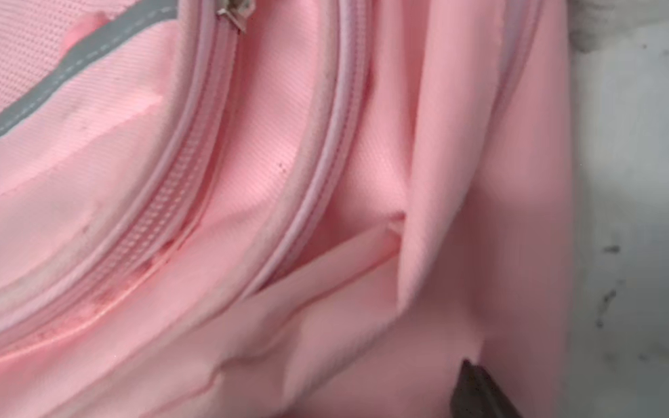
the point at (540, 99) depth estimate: 98 mm
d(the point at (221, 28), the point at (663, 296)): 105 mm
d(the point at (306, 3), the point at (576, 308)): 85 mm
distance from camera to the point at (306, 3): 95 mm
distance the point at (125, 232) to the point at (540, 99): 93 mm
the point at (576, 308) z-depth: 100 mm
